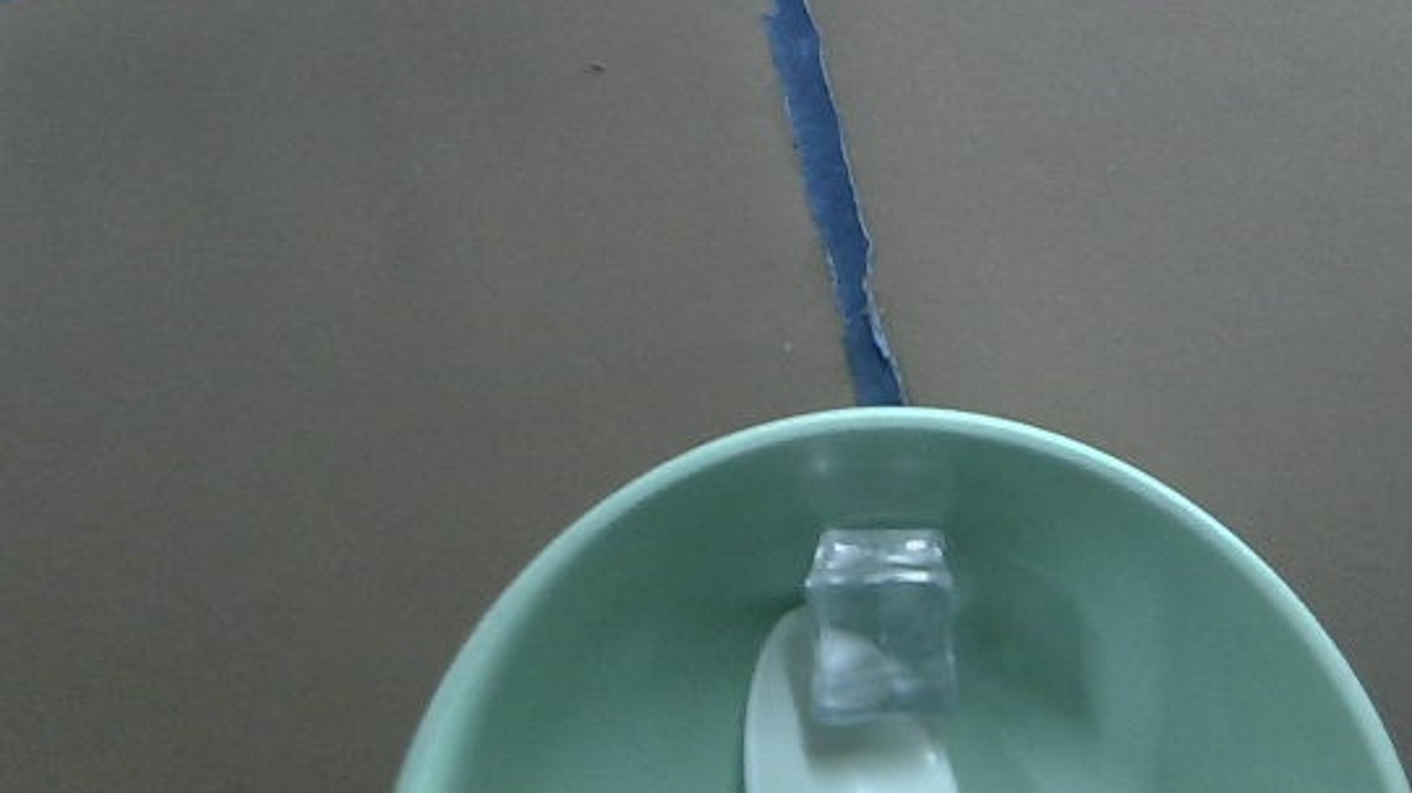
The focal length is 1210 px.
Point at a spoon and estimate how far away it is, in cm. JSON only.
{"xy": [867, 786], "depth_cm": 19.9}
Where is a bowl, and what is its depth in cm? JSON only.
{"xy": [1157, 705], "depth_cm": 18.8}
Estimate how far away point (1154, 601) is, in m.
0.178
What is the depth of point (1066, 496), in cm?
17.1
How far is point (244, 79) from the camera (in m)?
0.233
